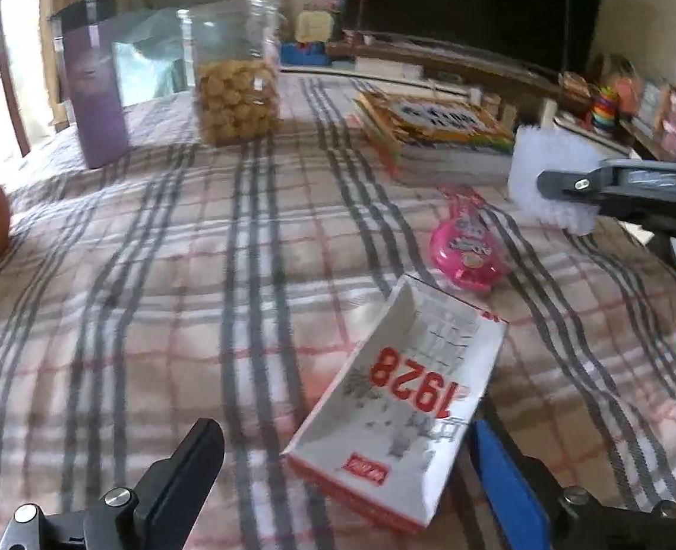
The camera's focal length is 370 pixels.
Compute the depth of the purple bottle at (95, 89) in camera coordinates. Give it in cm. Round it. about 28 centimeters
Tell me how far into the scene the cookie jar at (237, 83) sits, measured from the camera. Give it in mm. about 312 millimeters
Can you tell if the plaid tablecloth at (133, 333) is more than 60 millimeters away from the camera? yes
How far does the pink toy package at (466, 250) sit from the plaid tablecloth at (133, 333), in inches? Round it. about 7 inches
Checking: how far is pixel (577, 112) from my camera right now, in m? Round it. about 1.29 meters
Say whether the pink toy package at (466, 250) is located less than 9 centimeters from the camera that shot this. no
